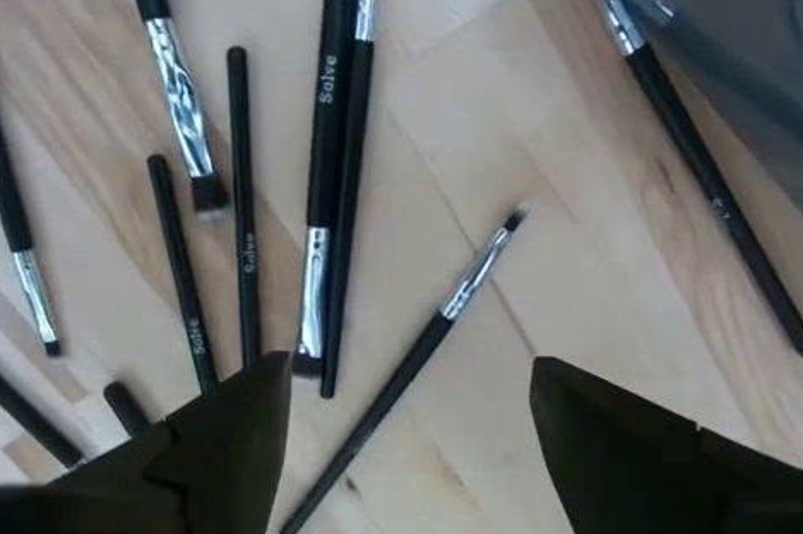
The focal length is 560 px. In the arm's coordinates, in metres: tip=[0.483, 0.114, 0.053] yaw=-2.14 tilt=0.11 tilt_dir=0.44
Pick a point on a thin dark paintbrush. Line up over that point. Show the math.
Thin dark paintbrush: pixel (427, 341)
Going straight down, the gripper lands at: (415, 284)
Gap right in the image ≈ 0.005 m
Gap up in the image ≈ -0.018 m
Image right, in the arm's axes = (cos(yaw), sin(yaw)) = (cos(-2.14), sin(-2.14)) = (-0.539, -0.842)
Image up, in the arm's axes = (-sin(yaw), cos(yaw)) = (0.842, -0.539)
Move = gap right × image right + gap up × image up = 0.005 × (-0.539, -0.842) + (-0.018) × (0.842, -0.539) = (-0.018, 0.005) m
New position = tip + move = (0.483, 0.114) + (-0.018, 0.005) = (0.465, 0.119) m
Distance to move = √((-0.018)² + 0.005²) = 0.019 m
Lined up before the move (within 0.02 m)? 0.019 < 0.02, so yes
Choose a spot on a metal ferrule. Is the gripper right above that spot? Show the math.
Metal ferrule: pixel (184, 106)
Going straight down, the gripper lands at: (415, 284)
Gap right in the image ≈ -0.064 m
Gap up in the image ≈ 0.050 m
Image right, in the arm's axes = (cos(yaw), sin(yaw)) = (cos(-2.14), sin(-2.14)) = (-0.539, -0.842)
Image up, in the arm's axes = (-sin(yaw), cos(yaw)) = (0.842, -0.539)
Move = gap right × image right + gap up × image up = -0.064 × (-0.539, -0.842) + 0.050 × (0.842, -0.539) = (0.077, 0.027) m
New position = tip + move = (0.483, 0.114) + (0.077, 0.027) = (0.560, 0.141) m
Distance to move = √(0.077² + 0.027²) = 0.082 m
Lined up (within 0.02 m)? 0.082 ≥ 0.02, so no
